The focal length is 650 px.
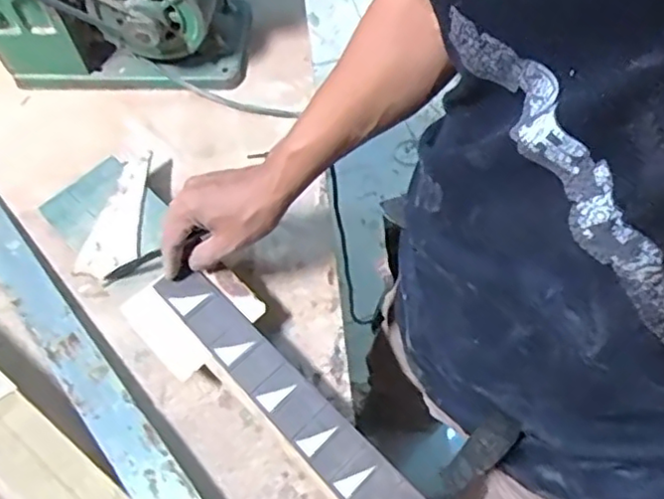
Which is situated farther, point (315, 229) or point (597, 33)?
point (315, 229)

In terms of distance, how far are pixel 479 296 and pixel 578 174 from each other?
12.1 centimetres

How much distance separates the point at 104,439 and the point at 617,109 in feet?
1.79

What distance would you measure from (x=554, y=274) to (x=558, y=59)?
3.92 inches

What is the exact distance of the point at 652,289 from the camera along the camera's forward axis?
0.768ft

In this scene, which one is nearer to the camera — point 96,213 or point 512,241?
point 512,241

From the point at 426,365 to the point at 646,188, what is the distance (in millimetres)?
319

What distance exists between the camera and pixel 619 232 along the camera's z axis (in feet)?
0.76

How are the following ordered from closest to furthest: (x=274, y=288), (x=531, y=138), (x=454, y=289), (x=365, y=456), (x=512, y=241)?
(x=531, y=138) < (x=512, y=241) < (x=454, y=289) < (x=365, y=456) < (x=274, y=288)

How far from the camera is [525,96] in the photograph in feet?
0.92

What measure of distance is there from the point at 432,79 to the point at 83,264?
1.351 ft

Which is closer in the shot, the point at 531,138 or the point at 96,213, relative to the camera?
the point at 531,138

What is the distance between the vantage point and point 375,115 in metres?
0.53

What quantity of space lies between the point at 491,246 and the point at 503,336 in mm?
52

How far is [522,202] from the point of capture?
0.29 meters

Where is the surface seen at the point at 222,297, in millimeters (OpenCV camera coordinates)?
(-105, 46, 651)

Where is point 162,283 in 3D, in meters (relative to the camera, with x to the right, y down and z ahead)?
(-0.162, 0.032, 0.647)

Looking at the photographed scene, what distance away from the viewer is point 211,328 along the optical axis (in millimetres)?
641

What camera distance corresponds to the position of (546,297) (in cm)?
30.0

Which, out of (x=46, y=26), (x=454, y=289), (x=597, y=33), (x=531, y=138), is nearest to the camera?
(x=597, y=33)

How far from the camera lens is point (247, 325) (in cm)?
64.3

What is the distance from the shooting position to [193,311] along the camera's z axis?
643 mm

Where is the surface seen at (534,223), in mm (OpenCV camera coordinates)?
(92, -12, 287)
